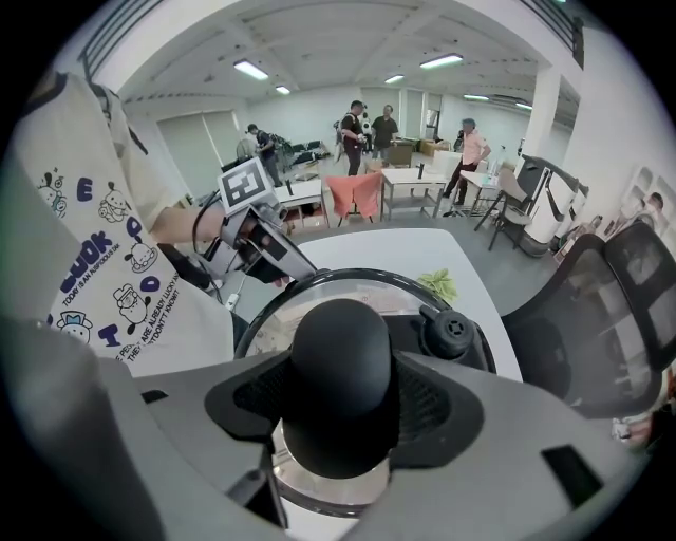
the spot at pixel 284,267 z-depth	206 millimetres.
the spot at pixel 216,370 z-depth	63 millimetres.
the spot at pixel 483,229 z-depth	1629 millimetres.
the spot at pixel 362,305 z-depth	106 millimetres.
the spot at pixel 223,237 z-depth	186 millimetres.
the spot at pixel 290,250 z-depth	203 millimetres.
